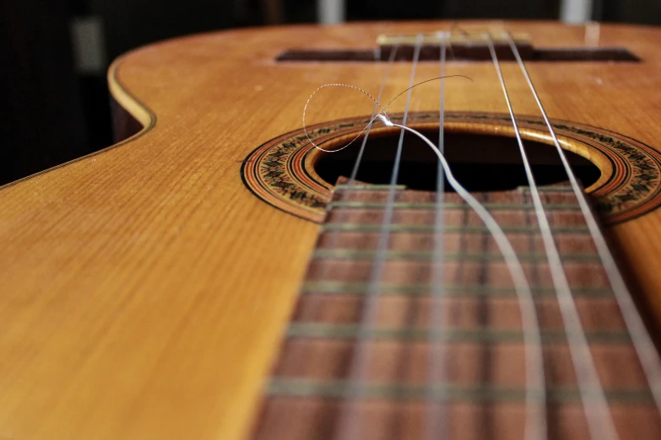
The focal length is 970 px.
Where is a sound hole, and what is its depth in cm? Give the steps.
Position in the image: (462, 159)
Opposite edges: (320, 159), (598, 169)
Span in pixels = √((598 − 320)² + (169 − 159)²) = 278 px
True span ≈ 8.4 cm
Distance from the camera = focal length × true span / span in pixels = 970 × 8.4 / 278 = 29.3 cm
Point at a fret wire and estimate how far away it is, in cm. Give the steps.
Position in the image: (435, 390)
Opposite edges: (266, 390), (651, 397)
Span in pixels = √((651 − 266)² + (397 − 390)²) = 385 px
True span ≈ 6.0 cm
Distance from the camera = focal length × true span / span in pixels = 970 × 6.0 / 385 = 15.1 cm
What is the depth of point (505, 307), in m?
0.171
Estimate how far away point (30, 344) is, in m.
0.169
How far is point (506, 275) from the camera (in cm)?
18.0
